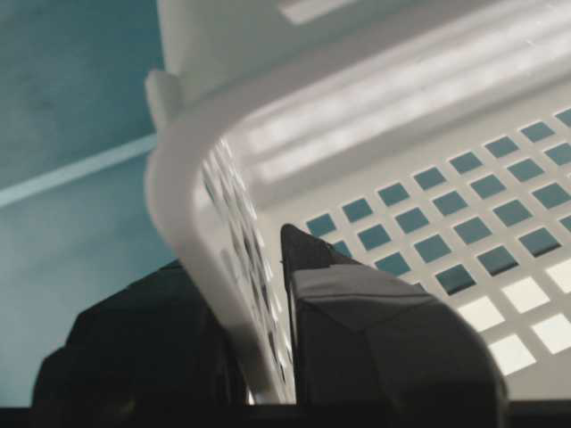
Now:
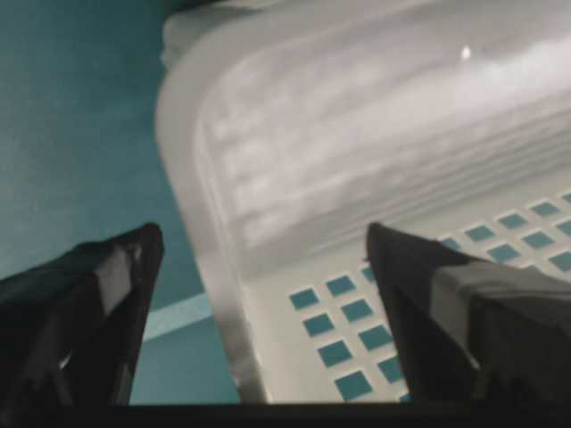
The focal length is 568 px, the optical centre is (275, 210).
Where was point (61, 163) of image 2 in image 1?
[118, 58]
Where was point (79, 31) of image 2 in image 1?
out of view
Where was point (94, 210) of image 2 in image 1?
[133, 81]
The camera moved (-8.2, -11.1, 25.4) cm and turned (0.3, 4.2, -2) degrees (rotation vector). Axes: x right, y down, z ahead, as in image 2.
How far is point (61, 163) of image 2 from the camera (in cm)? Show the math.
Same point in image 1: (118, 58)
Lens distortion: small
With the camera's turn undone = (118, 58) rotated by (-0.3, -4.2, 2) degrees = (78, 51)
Shift in y = 51 - 163 = -112 px
Pixels from centre = 51 - 210 = -159 px
Depth = (focal length · move down - pixels from centre · move ahead) / shift = (568 · (-11.1) - (-159) · 25.4) / (-112) = (-6304.8 - (-4038.6)) / (-112) = -2266.2 / (-112) = 20.2 cm
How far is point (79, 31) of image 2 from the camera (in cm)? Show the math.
Same point in image 1: out of view, so can't triangulate
Estimated depth ≈ 18.8 cm
